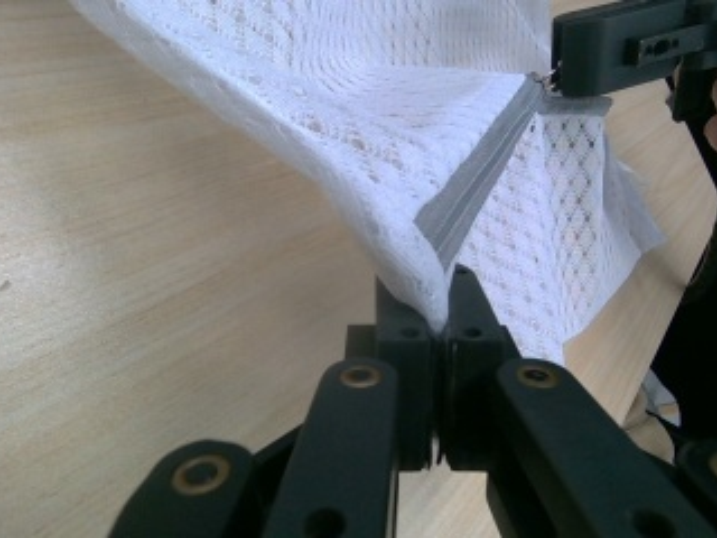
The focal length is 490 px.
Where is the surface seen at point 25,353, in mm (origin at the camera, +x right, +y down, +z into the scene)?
(-68, 17, 100)

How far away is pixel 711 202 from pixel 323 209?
47.7 cm

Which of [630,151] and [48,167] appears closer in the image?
[48,167]

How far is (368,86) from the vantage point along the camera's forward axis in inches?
6.92

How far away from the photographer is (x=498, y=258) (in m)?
0.181

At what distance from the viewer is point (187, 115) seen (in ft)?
0.447

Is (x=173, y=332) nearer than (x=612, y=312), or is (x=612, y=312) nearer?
(x=173, y=332)

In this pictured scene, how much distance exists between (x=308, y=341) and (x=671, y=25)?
0.498ft

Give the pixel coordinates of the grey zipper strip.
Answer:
(476, 187)

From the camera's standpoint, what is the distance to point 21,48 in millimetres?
115

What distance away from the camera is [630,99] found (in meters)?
0.387

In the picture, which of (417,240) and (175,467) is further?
(417,240)

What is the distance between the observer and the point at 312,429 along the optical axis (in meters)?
0.061

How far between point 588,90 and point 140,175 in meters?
0.140

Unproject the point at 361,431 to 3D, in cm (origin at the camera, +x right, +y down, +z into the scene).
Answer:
(0.0, 2.0, 6.0)

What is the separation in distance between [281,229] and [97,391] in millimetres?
64

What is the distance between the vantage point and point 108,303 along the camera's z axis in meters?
0.112

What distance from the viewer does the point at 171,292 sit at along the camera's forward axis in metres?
0.121
